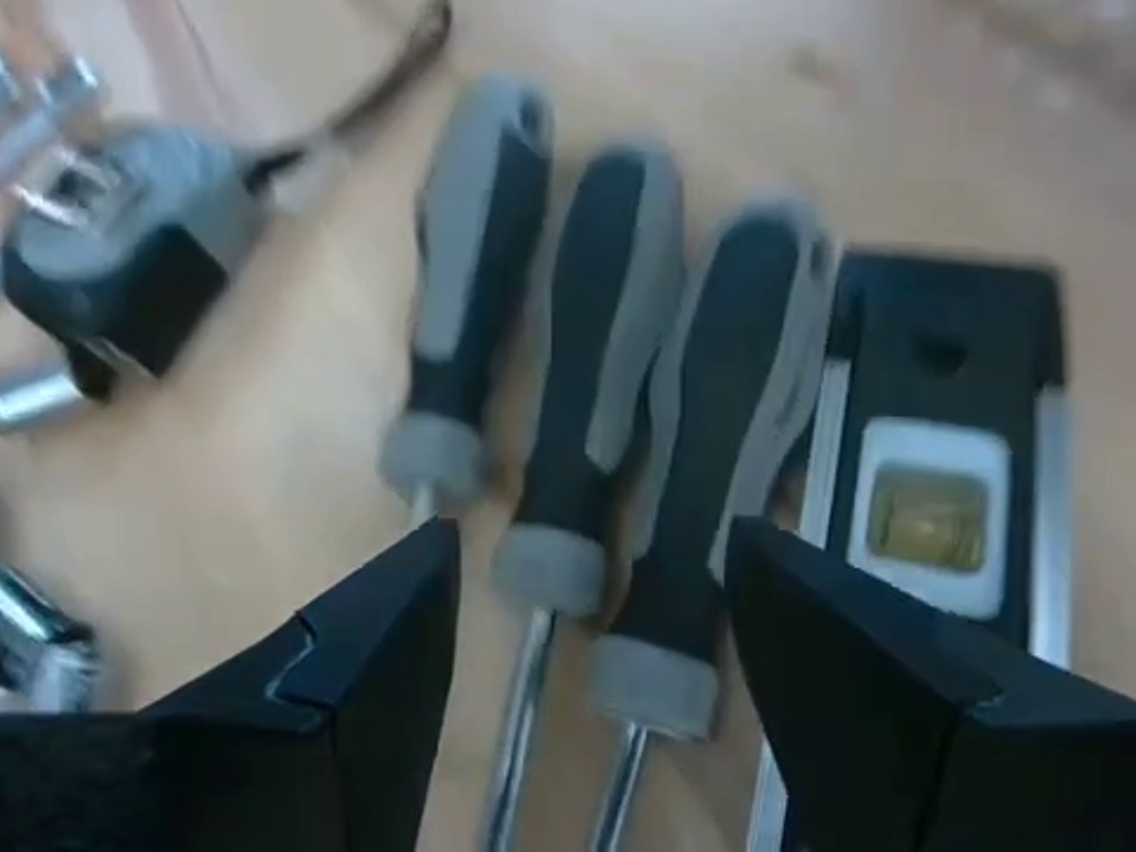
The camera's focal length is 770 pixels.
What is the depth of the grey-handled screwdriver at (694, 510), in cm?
14.3
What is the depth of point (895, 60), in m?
0.19
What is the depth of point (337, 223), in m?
0.21
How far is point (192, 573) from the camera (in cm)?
17.0
